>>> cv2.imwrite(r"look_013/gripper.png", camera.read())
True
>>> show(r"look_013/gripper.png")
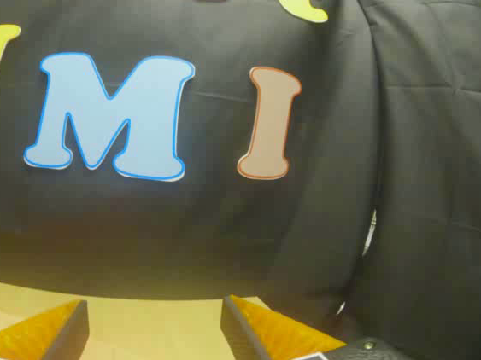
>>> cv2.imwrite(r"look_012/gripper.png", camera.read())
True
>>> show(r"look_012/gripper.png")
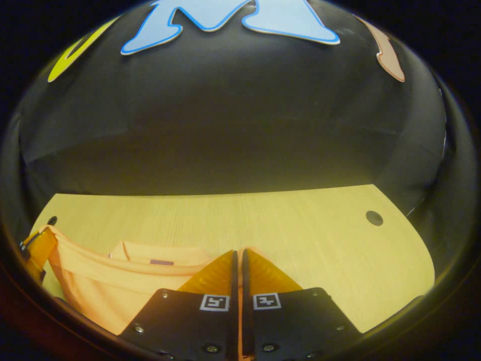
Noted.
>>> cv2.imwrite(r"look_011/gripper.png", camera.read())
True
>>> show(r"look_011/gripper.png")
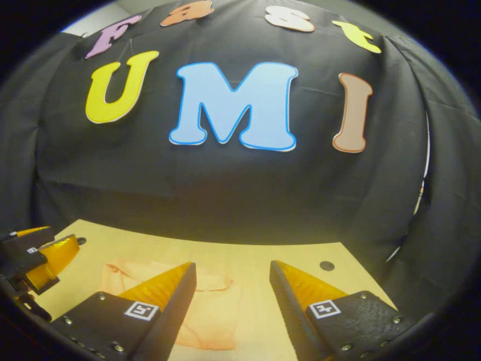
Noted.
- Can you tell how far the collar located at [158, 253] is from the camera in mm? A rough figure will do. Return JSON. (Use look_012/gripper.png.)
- {"result_mm": 194}
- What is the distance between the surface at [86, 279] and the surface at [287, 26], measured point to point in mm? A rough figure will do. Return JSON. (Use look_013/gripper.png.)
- {"result_mm": 946}
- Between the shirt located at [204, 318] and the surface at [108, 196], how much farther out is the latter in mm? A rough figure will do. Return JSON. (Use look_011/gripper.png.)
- {"result_mm": 234}
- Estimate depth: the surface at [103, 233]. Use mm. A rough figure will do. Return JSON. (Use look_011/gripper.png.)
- {"result_mm": 458}
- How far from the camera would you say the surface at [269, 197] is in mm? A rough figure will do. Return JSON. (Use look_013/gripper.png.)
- {"result_mm": 697}
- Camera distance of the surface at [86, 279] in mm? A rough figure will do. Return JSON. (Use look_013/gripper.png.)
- {"result_mm": 518}
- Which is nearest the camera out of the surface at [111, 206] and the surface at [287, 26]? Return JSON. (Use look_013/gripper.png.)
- {"result": "surface at [111, 206]"}
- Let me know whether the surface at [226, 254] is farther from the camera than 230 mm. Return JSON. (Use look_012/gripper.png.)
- {"result": false}
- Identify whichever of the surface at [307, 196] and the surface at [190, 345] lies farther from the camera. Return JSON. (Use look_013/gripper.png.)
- {"result": "surface at [307, 196]"}
